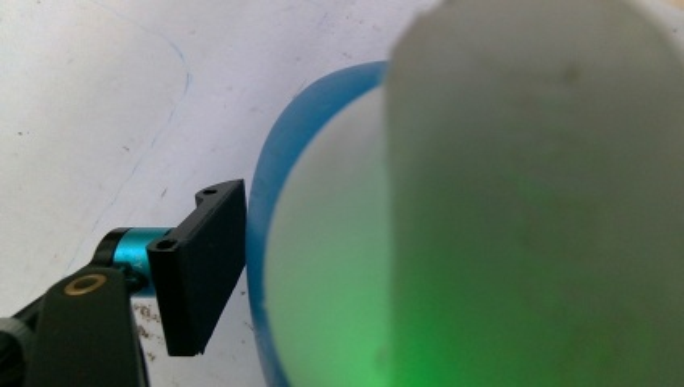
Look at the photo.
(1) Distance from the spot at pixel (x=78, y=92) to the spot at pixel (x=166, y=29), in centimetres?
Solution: 7.2
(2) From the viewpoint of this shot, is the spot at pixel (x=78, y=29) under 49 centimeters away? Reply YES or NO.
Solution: YES
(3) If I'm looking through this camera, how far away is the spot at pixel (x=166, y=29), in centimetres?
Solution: 23.7
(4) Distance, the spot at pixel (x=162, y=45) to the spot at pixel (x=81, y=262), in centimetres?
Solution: 14.9
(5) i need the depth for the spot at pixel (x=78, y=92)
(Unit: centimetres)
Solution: 23.1
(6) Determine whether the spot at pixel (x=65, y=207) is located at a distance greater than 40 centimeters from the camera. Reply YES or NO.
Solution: NO
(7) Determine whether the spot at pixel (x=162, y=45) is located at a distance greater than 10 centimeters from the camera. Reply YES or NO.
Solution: YES
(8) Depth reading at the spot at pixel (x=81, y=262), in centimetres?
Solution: 21.4
